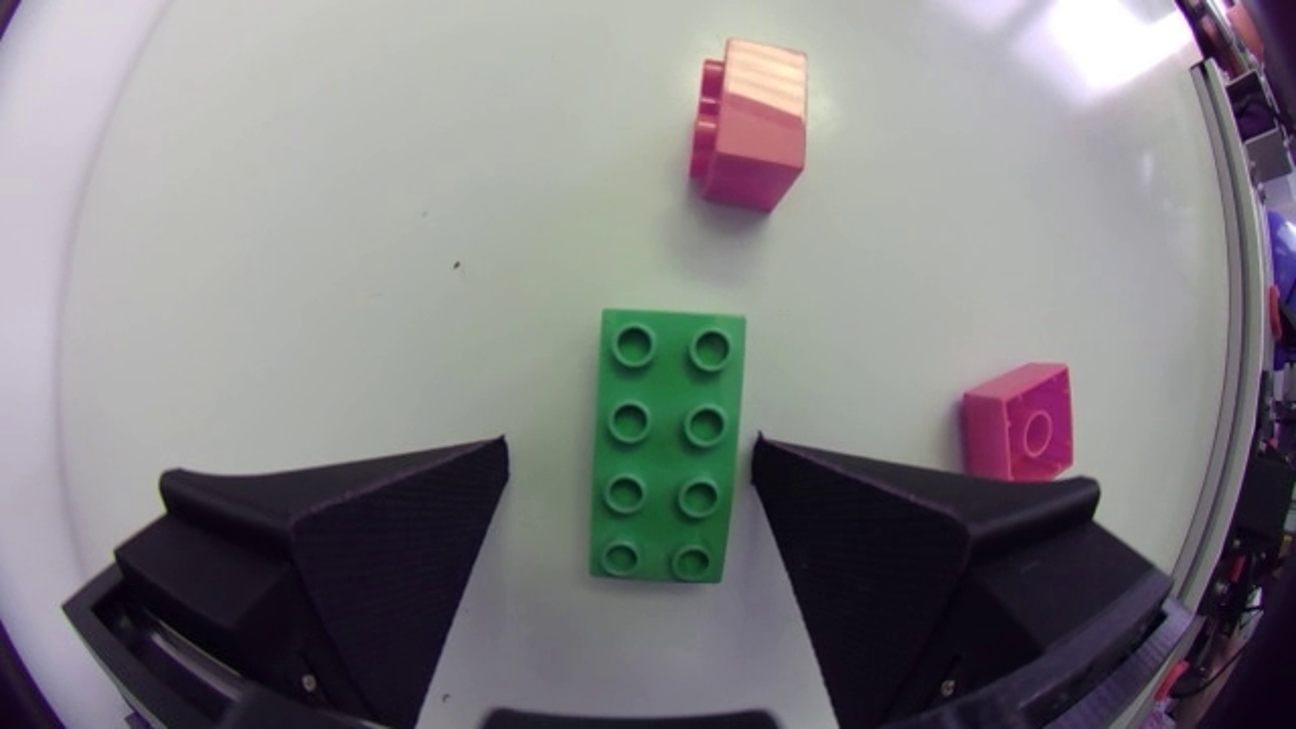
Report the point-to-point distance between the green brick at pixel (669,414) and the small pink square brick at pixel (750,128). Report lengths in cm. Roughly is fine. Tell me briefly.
It comes to 6cm.
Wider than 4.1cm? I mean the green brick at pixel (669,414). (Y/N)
N
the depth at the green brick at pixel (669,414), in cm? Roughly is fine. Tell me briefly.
That's 9cm.
